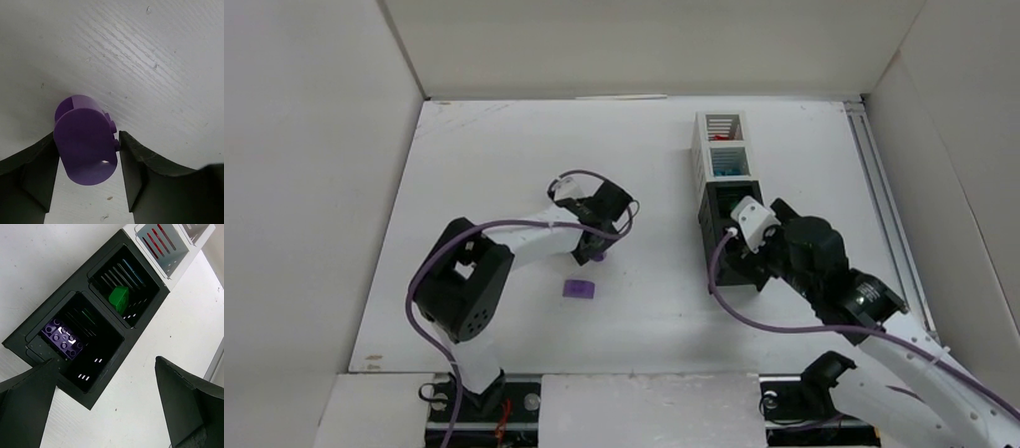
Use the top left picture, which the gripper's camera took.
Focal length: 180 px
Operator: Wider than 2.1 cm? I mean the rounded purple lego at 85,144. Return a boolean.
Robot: True
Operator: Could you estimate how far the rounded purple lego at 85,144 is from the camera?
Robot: Approximately 4.6 in
